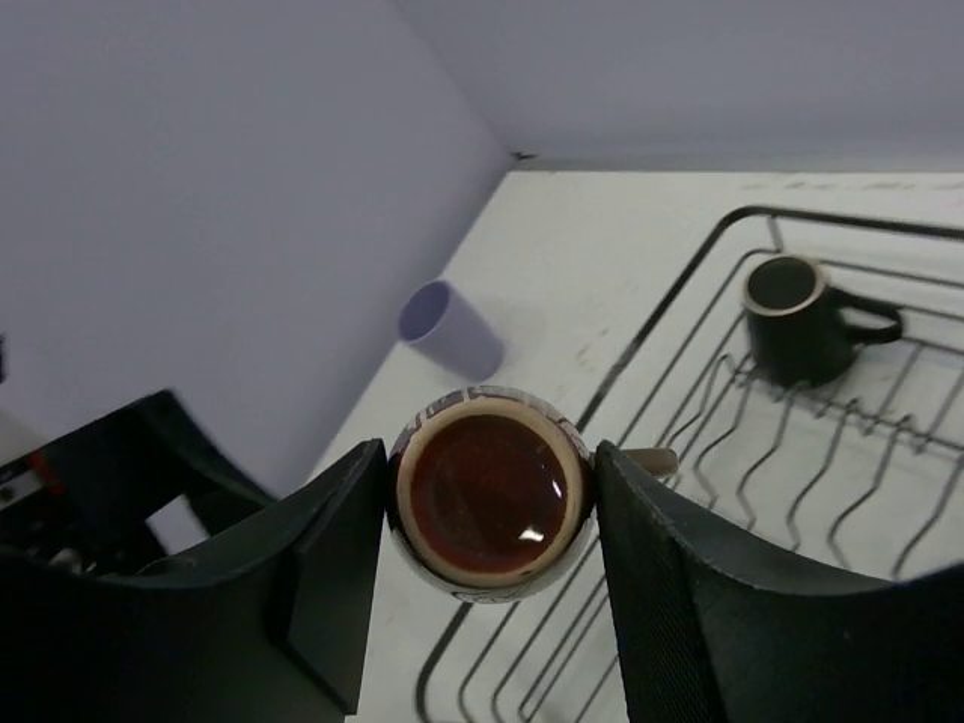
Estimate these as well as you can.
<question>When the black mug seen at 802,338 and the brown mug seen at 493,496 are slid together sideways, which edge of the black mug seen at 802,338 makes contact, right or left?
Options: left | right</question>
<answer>left</answer>
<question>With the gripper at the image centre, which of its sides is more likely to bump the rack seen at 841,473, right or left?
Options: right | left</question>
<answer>right</answer>
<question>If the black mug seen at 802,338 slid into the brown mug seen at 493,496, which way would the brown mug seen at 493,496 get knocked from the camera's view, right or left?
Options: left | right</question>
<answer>left</answer>
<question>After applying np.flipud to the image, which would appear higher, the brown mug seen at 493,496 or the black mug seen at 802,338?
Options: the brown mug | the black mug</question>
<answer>the brown mug</answer>
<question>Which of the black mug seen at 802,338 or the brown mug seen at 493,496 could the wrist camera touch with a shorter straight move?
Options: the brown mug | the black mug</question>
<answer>the brown mug</answer>
